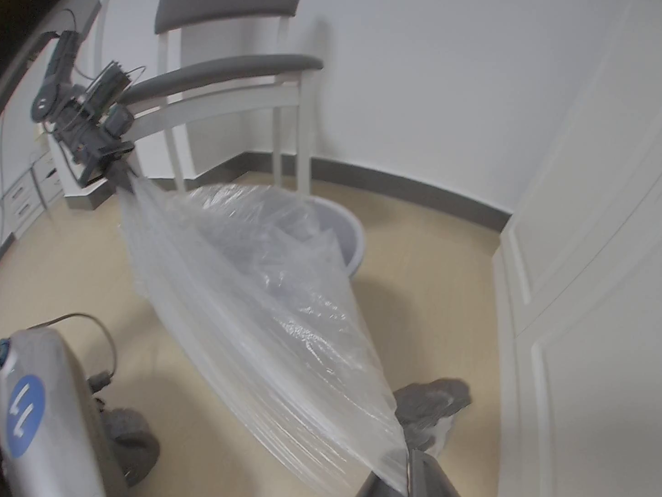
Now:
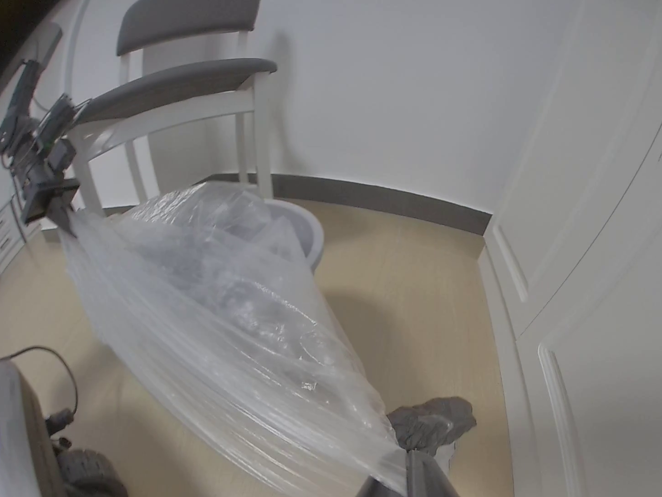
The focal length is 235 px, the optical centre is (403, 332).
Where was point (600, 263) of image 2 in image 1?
[592, 282]
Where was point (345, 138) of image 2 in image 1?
[378, 129]
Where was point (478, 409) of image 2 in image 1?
[475, 391]
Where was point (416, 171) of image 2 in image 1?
[443, 166]
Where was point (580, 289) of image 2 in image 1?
[574, 302]
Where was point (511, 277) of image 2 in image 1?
[519, 280]
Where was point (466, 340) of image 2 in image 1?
[473, 332]
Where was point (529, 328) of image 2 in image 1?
[528, 328]
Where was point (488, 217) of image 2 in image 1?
[508, 216]
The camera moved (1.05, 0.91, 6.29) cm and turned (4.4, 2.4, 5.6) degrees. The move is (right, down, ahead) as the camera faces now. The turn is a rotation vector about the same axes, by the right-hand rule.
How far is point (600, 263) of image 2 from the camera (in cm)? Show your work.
Same point in image 1: (592, 282)
Lens distortion: too large to triangulate
Depth ≈ 22.9 cm
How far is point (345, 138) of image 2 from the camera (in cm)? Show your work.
Same point in image 1: (378, 129)
Lens distortion: too large to triangulate
Depth ≈ 63.1 cm
